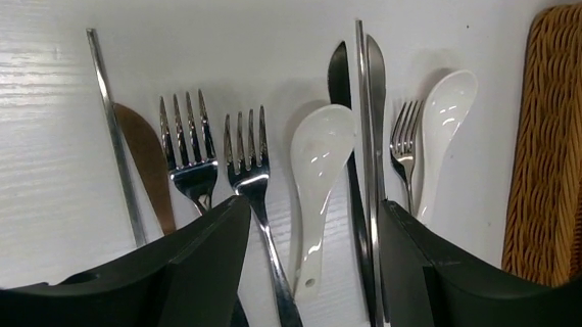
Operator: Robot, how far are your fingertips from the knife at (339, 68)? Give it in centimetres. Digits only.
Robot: 12.9
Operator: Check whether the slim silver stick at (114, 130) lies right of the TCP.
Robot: No
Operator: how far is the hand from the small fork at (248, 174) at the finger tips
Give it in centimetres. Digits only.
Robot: 9.6
